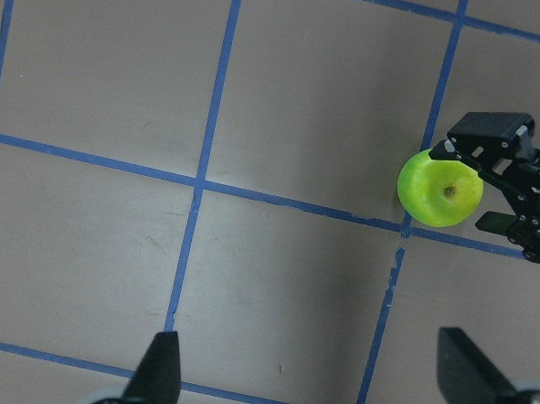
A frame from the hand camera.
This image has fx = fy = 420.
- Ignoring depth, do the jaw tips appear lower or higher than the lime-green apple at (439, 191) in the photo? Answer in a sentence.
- The jaw tips are lower in the photo.
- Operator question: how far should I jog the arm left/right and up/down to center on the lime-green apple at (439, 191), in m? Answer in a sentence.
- Translate 0.148 m right and 0.024 m up.
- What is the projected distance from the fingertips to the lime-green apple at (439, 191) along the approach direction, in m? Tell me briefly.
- 0.258 m.
